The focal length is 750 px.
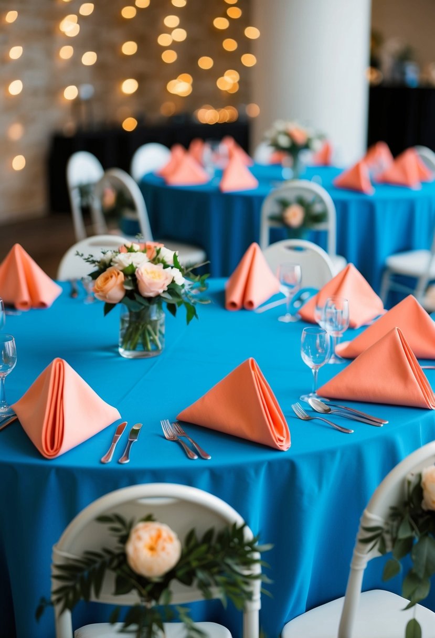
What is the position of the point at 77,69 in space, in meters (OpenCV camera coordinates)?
(-1.64, -2.94, 8.80)

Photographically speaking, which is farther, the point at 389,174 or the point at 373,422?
the point at 389,174

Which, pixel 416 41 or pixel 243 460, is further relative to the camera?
pixel 416 41

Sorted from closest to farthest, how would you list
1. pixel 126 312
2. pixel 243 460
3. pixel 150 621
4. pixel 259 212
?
pixel 150 621, pixel 243 460, pixel 126 312, pixel 259 212

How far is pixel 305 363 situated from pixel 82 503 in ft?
2.54

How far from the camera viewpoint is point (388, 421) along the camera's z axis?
5.82ft

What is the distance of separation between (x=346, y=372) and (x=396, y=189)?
301 cm

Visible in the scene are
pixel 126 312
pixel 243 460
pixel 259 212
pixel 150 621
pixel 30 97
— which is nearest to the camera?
pixel 150 621

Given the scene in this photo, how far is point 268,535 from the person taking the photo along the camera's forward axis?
5.67 ft

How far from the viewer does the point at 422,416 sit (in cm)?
180

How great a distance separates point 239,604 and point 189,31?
33.6 ft

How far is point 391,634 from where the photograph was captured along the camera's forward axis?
161 centimetres

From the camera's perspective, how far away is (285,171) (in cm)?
541

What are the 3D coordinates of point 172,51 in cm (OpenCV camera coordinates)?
(-62, -369, 1031)

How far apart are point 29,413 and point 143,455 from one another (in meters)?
0.31

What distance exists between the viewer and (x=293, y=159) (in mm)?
4945

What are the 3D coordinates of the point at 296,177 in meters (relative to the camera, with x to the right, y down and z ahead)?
(0.53, -0.94, 5.00)

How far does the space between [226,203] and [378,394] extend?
2922mm

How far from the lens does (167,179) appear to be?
4.91 meters

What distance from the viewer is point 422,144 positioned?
9.48 metres

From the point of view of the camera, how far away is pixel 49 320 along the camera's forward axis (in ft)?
8.25

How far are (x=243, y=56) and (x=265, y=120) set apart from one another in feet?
15.1

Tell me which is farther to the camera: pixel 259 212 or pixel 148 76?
pixel 148 76
